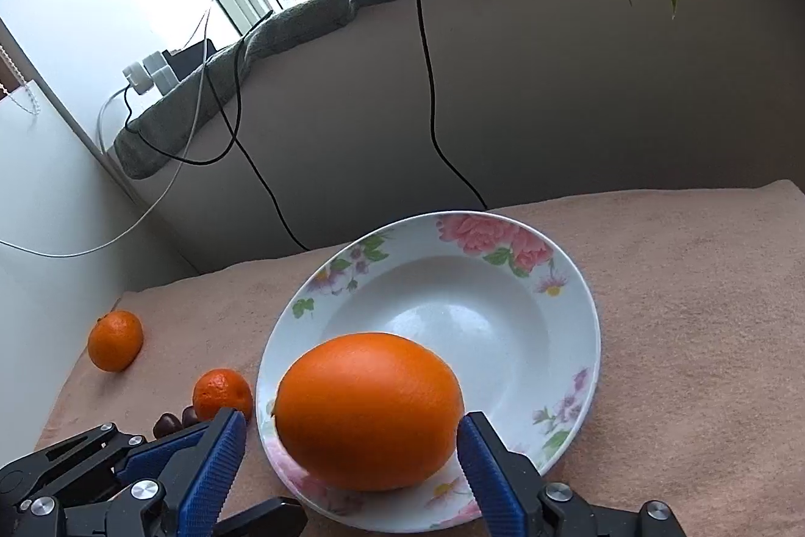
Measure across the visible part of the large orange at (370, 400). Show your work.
Real span ~ 6.2 cm
Edge pixels: (349, 489), (387, 334)
Apparent span = sqrt((387 - 349)**2 + (489 - 334)**2) = 160 px
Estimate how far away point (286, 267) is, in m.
0.332
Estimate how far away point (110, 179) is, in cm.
50.0
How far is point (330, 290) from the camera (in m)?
0.241
